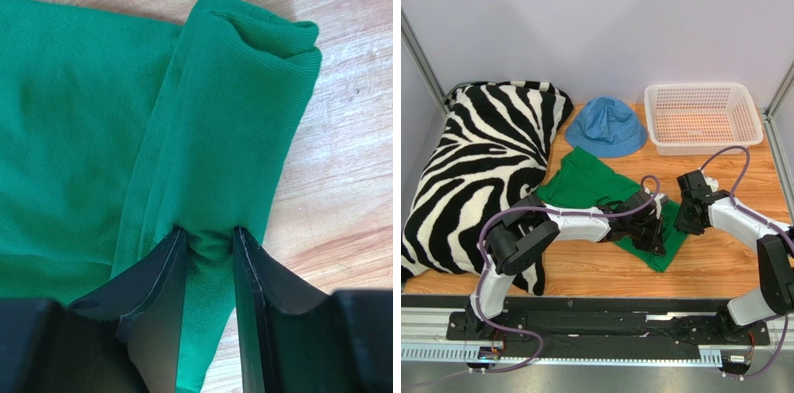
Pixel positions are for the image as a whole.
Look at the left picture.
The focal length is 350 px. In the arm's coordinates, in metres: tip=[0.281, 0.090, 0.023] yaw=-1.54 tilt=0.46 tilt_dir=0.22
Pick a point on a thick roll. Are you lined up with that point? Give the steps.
Thick roll: at (234, 106)
Where the gripper would land: (208, 235)
Offset right in the picture ≈ 0.011 m
Offset up in the picture ≈ 0.054 m
Picture right, in the arm's axes = (cos(yaw), sin(yaw)) = (cos(-1.54), sin(-1.54)) = (0.031, -1.000)
Picture up, in the arm's axes = (-sin(yaw), cos(yaw)) = (1.000, 0.031)
Move = offset right · picture right + offset up · picture up = 0.011 · (0.031, -1.000) + 0.054 · (1.000, 0.031) = (0.054, -0.009) m
Goal = tip + move = (0.281, 0.090) + (0.054, -0.009) = (0.335, 0.081) m
Distance to move = √(0.054² + (-0.009)²) = 0.055 m
Lined up (within 0.02 m)? 0.055 ≥ 0.02, so no
